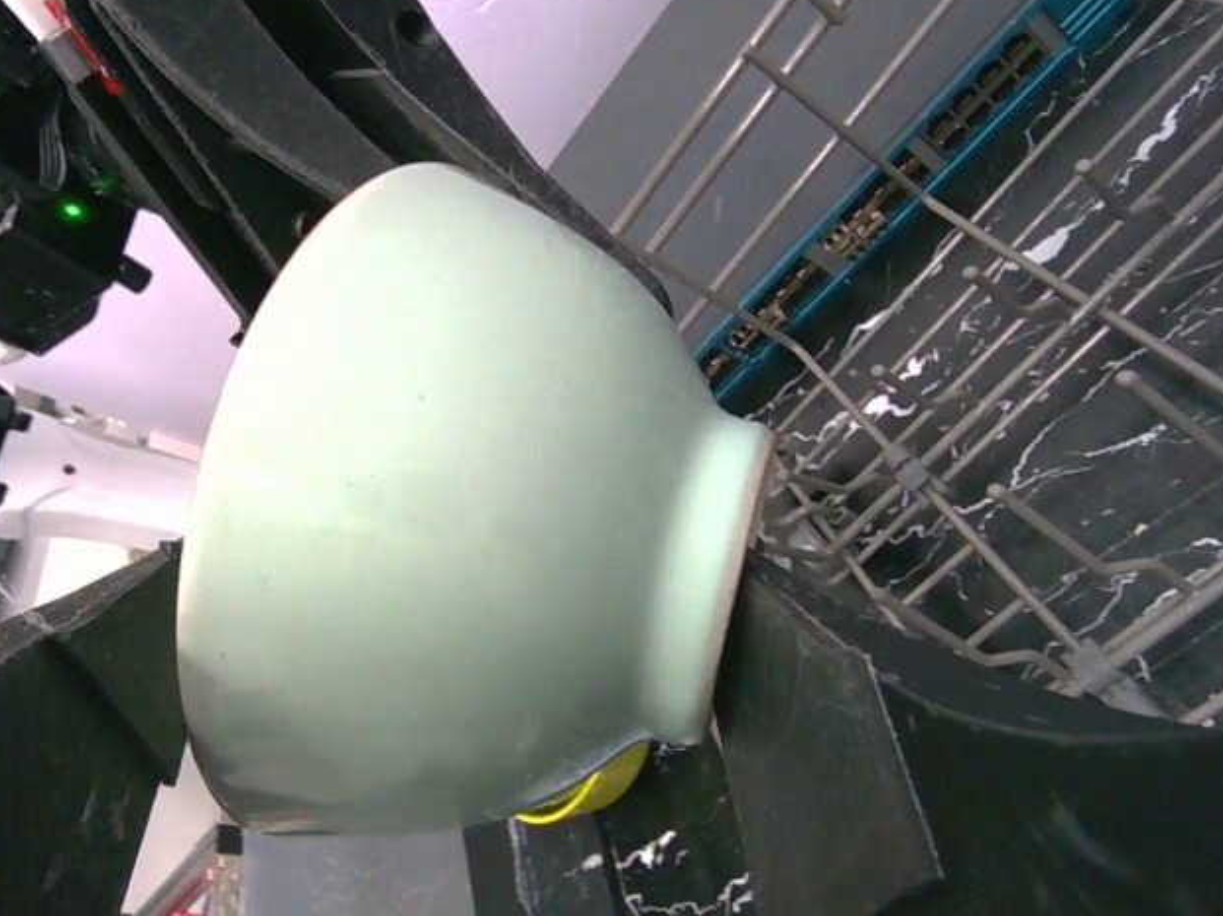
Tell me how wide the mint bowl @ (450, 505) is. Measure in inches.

2.8

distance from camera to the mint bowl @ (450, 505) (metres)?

0.104

